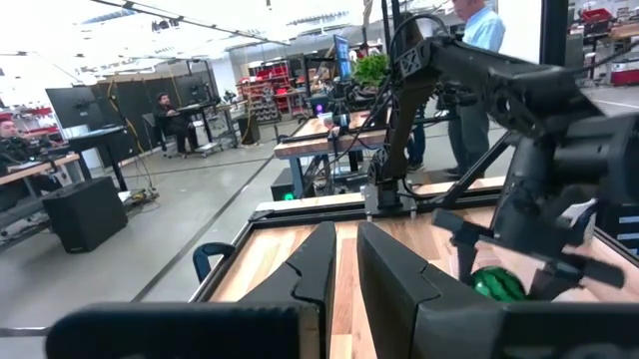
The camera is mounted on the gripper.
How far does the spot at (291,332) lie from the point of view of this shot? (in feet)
0.1 feet
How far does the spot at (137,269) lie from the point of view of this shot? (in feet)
8.2 feet
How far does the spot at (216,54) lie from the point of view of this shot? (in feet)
16.3 feet
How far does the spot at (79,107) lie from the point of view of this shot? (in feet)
11.2 feet
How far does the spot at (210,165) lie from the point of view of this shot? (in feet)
16.7 feet
